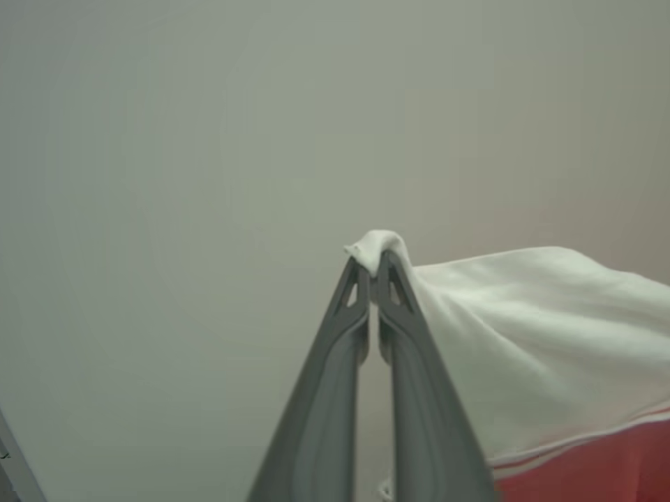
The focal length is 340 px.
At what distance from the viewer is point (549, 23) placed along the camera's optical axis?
194 millimetres

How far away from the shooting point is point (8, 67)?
19.5 cm

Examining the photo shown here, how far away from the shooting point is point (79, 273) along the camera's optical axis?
23.2 cm

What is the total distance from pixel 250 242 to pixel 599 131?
24.8 cm

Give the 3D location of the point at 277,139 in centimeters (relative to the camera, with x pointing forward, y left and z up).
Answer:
(21.1, 3.5, 6.9)

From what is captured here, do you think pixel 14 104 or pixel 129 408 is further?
pixel 129 408

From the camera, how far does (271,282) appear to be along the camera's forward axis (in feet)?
0.78

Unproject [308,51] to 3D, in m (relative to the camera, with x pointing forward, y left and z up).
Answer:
(0.197, 0.016, 0.118)

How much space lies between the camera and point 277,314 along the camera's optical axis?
24.4 centimetres

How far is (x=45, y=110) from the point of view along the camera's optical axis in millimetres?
203

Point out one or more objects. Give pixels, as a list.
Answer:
- garment (569, 334)

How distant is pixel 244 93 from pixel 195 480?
0.30 meters

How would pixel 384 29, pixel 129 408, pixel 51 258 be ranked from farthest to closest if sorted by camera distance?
pixel 129 408
pixel 51 258
pixel 384 29

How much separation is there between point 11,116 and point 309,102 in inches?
6.98

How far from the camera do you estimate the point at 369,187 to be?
22.0 centimetres

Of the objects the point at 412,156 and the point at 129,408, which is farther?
the point at 129,408

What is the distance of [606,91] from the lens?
0.675 ft

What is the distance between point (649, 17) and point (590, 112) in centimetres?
7.1
